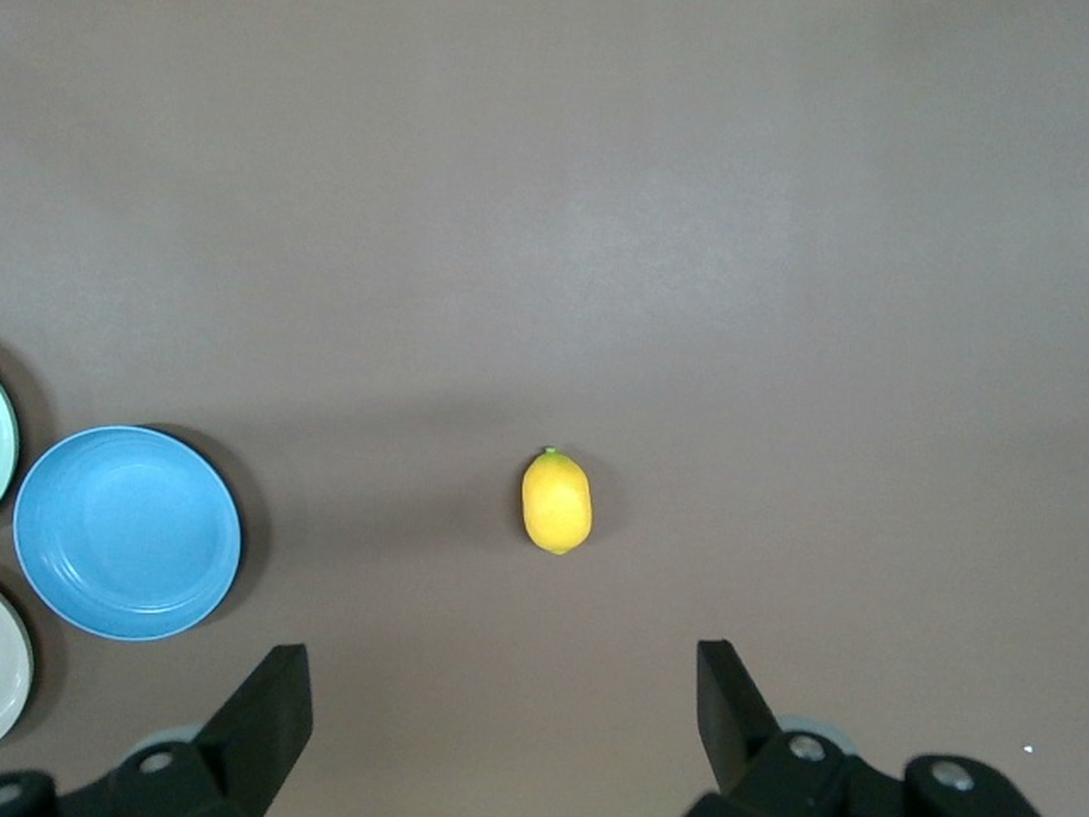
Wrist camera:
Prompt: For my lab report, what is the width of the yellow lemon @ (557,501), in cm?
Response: 6.0

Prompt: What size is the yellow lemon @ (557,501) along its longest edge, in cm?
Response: 8.9

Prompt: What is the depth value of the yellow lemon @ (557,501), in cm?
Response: 54.9

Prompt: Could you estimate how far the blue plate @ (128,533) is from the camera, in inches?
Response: 23.6

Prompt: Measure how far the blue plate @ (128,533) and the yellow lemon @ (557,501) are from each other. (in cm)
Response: 39.8

